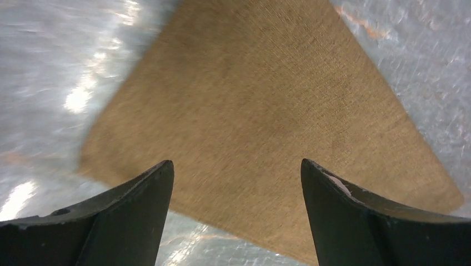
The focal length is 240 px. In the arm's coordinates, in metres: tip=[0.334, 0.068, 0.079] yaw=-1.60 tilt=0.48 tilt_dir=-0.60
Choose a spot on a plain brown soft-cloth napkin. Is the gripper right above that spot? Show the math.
Plain brown soft-cloth napkin: pixel (255, 92)
Going straight down, the gripper lands at: (213, 117)
Error right in the picture ≈ 0.038 m
Error up in the picture ≈ 0.019 m
Picture right, in the arm's axes = (cos(yaw), sin(yaw)) = (cos(-1.60), sin(-1.60)) = (-0.029, -1.000)
Picture up, in the arm's axes = (-sin(yaw), cos(yaw)) = (1.000, -0.029)
Move = error right × picture right + error up × picture up = 0.038 × (-0.029, -1.000) + 0.019 × (1.000, -0.029) = (0.018, -0.039) m
Goal = tip + move = (0.334, 0.068) + (0.018, -0.039) = (0.352, 0.029) m
Length of the move = √(0.018² + (-0.039)²) = 0.043 m
Lined up (within 0.02 m)? 0.043 ≥ 0.02, so no
